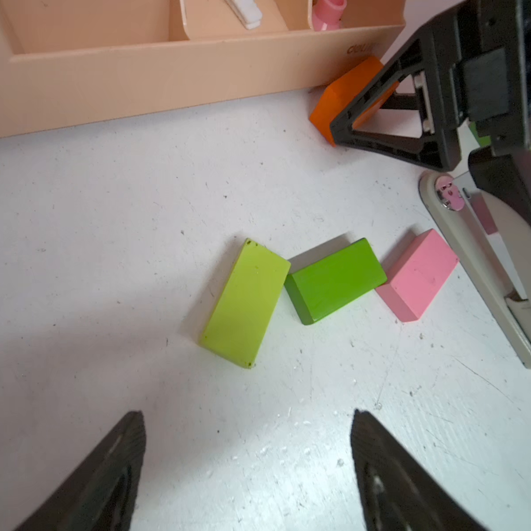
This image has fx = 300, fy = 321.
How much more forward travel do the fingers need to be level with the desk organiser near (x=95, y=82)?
10.6 centimetres.

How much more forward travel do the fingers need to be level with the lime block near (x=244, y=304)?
6.7 centimetres.

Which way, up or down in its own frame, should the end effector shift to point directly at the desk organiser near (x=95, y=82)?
Up.

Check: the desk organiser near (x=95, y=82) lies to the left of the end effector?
Yes.

